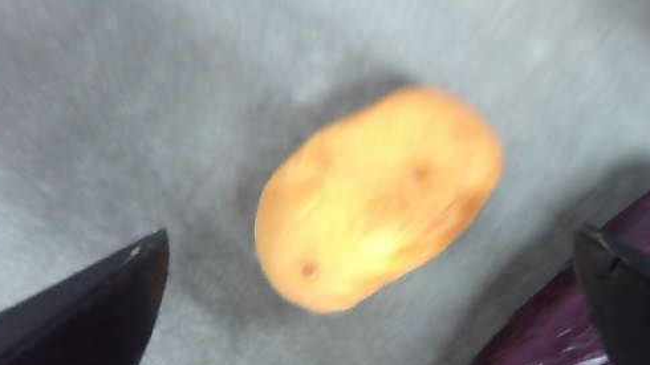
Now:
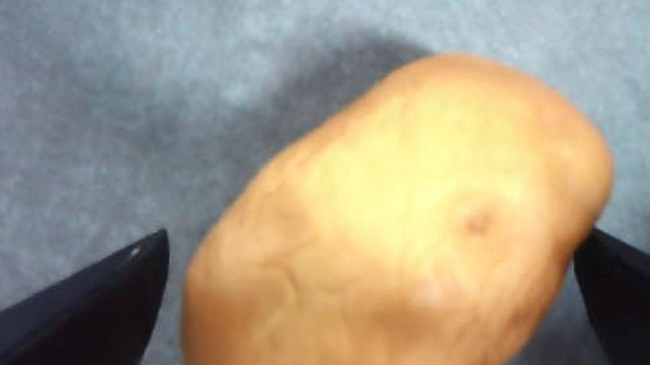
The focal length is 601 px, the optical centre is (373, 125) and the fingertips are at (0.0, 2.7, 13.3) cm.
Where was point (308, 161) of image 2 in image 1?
[336, 134]
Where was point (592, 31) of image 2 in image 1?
[526, 86]
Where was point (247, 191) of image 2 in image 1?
[302, 147]
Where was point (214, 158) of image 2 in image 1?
[283, 132]
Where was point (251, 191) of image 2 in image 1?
[303, 149]
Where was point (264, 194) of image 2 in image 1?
[311, 148]
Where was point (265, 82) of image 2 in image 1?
[320, 91]
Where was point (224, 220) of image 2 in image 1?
[288, 160]
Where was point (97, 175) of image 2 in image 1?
[214, 132]
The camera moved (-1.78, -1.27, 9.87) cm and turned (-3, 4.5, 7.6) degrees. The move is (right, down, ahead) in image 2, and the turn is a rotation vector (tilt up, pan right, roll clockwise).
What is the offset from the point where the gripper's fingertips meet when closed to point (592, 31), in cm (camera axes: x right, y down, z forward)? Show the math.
Same point in image 1: (526, 86)
Lens distortion: small
With the camera's turn undone = (526, 86) rotated by (3, -4.5, -7.6) degrees = (469, 39)
Parallax in x = 469 - 592 = -123 px
Pixels from centre = 469 - 373 = 96 px
Depth = (focal length * move right - pixels from centre * move ahead) / parallax = (601 * (-1.78) - 96 * 9.87) / (-123) = (-1069.78 - 947.52) / (-123) = -2017.3 / (-123) = 16.4 cm
Right of the camera = (x - centre x) * depth / focal length = (592 - 373) * 16.4 / 601 = 6.0 cm
Down from the camera = (y - centre y) * depth / focal length = (31 - 125) * 16.4 / 601 = -2.6 cm
Offset = (right, down, depth) - fingertips = (6.0, -2.6, 16.4) - (0.0, 2.7, 13.3) = (6.0, -5.3, 3.1) cm
Between the fingers? no
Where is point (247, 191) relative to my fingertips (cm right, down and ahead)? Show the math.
Same point in image 1: (302, 147)
Lens distortion: small
With the camera's turn undone = (302, 147) rotated by (3, -4.5, -7.6) degrees = (255, 128)
Parallax in y = 128 - 191 = -63 px
Pixels from centre = 128 - 125 = 3 px
Depth = (focal length * move down - pixels from centre * move ahead) / parallax = (601 * (-1.27) - 3 * 9.87) / (-63) = (-763.27 - 29.61) / (-63) = -792.88 / (-63) = 12.6 cm
Right of the camera = (x - centre x) * depth / focal length = (247 - 373) * 12.6 / 601 = -2.6 cm
Down from the camera = (y - centre y) * depth / focal length = (191 - 125) * 12.6 / 601 = 1.4 cm
Offset = (right, down, depth) - fingertips = (-2.6, 1.4, 12.6) - (0.0, 2.7, 13.3) = (-2.6, -1.3, -0.7) cm
Between the fingers? maybe
